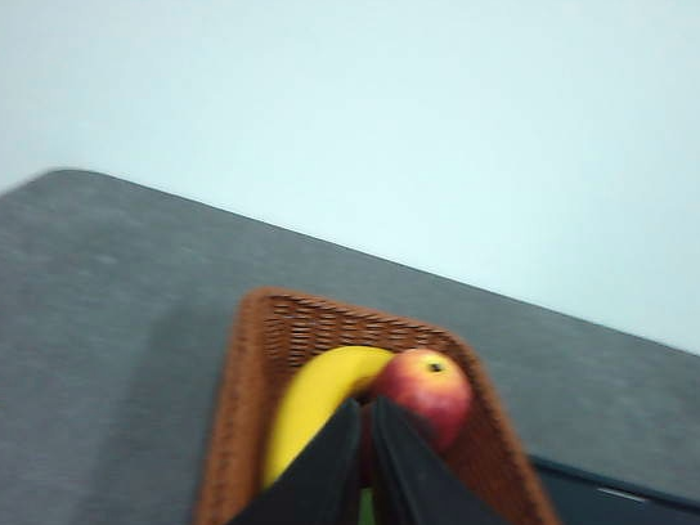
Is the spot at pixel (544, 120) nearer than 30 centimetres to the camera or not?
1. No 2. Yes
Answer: 1
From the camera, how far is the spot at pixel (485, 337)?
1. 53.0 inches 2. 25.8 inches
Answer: 2
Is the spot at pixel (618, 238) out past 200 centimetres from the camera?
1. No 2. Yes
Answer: 1
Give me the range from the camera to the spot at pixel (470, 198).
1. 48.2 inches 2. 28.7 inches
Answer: 2
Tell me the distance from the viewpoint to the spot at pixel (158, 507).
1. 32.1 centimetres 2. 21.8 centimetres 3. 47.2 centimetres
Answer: 1
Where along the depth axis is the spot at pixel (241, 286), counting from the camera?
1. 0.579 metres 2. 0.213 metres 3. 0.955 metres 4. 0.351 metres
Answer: 1
